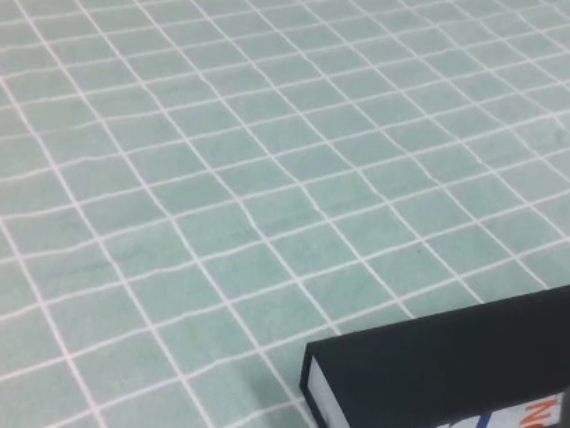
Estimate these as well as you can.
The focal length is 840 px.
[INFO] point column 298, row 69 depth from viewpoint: 0.633 metres
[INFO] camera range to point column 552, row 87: 0.634 metres
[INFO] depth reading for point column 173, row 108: 0.587 metres
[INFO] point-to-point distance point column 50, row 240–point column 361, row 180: 0.194 metres
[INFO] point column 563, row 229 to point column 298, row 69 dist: 0.231 metres
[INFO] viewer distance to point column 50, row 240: 0.483 metres
